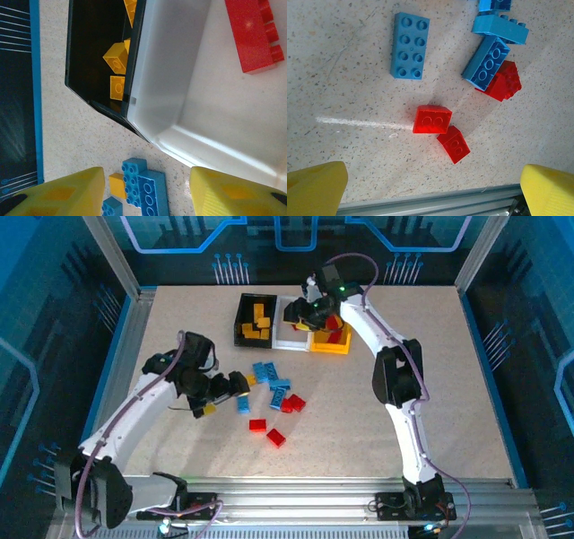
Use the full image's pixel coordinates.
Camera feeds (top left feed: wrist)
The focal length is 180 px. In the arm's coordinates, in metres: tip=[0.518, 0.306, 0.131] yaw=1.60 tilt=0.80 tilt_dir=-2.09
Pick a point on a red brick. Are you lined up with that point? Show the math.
Red brick: at (253, 36)
Going straight down, the gripper lands at: (219, 137)
Gap right in the image ≈ 0.030 m
Gap up in the image ≈ 0.088 m
Image right, in the arm's axes = (cos(yaw), sin(yaw)) = (cos(1.60), sin(1.60)) = (-0.029, 1.000)
Image up, in the arm's axes = (-sin(yaw), cos(yaw)) = (-1.000, -0.029)
Move = gap right · image right + gap up · image up = 0.030 · (-0.029, 1.000) + 0.088 · (-1.000, -0.029) = (-0.089, 0.027) m
Goal = tip + move = (0.518, 0.306) + (-0.089, 0.027) = (0.429, 0.333) m
Distance to move = √((-0.089)² + 0.027²) = 0.093 m
Lined up (within 0.02 m)? 0.093 ≥ 0.02, so no
